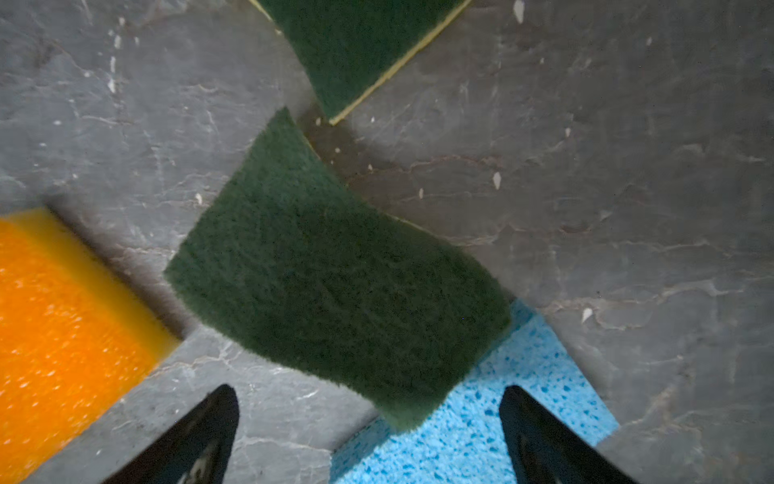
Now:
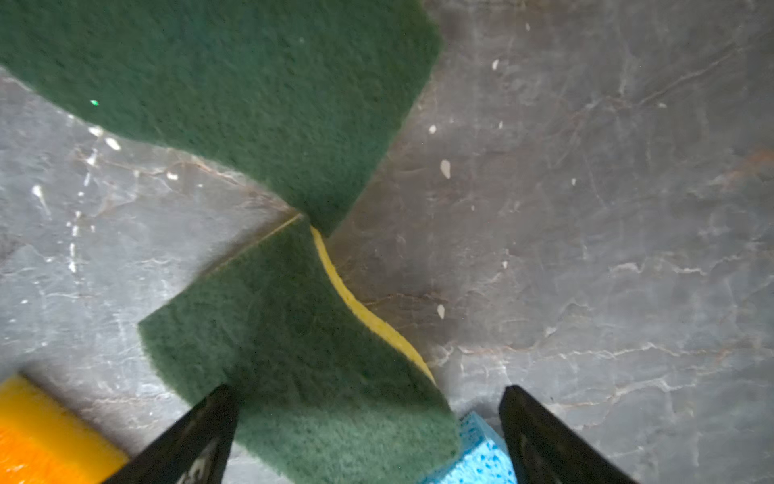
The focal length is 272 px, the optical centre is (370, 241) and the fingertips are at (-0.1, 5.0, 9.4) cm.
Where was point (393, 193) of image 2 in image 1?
[461, 34]
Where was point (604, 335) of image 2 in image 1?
[658, 225]
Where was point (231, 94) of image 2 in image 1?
out of view
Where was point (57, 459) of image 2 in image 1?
[87, 295]
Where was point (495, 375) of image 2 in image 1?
[544, 260]
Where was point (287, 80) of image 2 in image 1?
out of view
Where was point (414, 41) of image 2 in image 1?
out of view
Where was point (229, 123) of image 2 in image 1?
out of view
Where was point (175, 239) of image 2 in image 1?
[225, 63]
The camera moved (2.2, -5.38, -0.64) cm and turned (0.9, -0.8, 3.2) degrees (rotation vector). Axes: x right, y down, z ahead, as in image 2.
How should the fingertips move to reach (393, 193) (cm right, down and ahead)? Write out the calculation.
Match in image 1: (461, 34)
Lens distortion: small
With the camera's turn undone = (461, 34) rotated by (-0.9, 0.8, -3.2) degrees = (453, 35)
Parallax in y = 35 − 193 = -158 px
Pixels from centre = 35 − 241 = -206 px
Depth = (focal length × move down − pixels from centre × move ahead) / parallax = (272 × (-5.38) − (-206) × (-0.64)) / (-158) = (-1463.36 − 131.84) / (-158) = -1595.2 / (-158) = 10.1 cm
Right of the camera = (x − centre x) × depth / focal length = (393 − 370) × 10.1 / 272 = 0.9 cm
Down from the camera = (y − centre y) × depth / focal length = (193 − 241) × 10.1 / 272 = -1.8 cm
From the fingertips = (right, down, depth) − fingertips = (0.9, -1.8, 10.1) − (-0.1, 5.0, 9.4) = (1.0, -6.8, 0.7) cm
If I closed now, would that point be between the fingertips? no
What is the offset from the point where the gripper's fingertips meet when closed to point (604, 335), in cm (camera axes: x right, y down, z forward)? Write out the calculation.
Match in image 1: (658, 225)
Lens distortion: small
With the camera's turn undone = (658, 225) rotated by (-0.9, 0.8, -3.2) degrees = (665, 213)
Parallax in y = 213 − 335 = -122 px
Pixels from centre = 213 − 241 = -28 px
Depth = (focal length × move down − pixels from centre × move ahead) / parallax = (272 × (-5.38) − (-28) × (-0.64)) / (-122) = (-1463.36 − 17.92) / (-122) = -1481.28 / (-122) = 12.1 cm
Right of the camera ≈ 10.5 cm
Down from the camera ≈ 3.9 cm
From the fingertips = (right, down, depth) − fingertips = (10.5, 3.9, 12.1) − (-0.1, 5.0, 9.4) = (10.6, -1.1, 2.7) cm
If I closed now, would that point be between the fingertips? no
